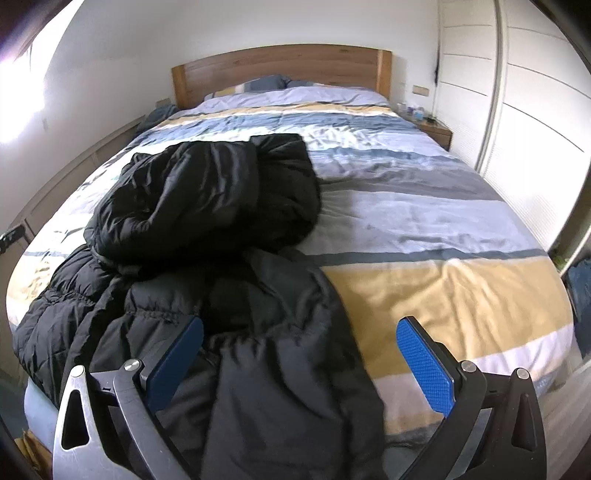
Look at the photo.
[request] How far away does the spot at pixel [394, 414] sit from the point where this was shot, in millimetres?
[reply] 180
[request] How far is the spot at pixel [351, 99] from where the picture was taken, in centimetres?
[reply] 124.3
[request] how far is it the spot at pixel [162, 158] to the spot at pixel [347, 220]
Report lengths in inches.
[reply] 12.9
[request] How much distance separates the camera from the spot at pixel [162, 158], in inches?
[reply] 11.5
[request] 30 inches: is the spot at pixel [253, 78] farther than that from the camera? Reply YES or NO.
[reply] YES
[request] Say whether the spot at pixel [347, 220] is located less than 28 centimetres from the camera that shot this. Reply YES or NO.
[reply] NO
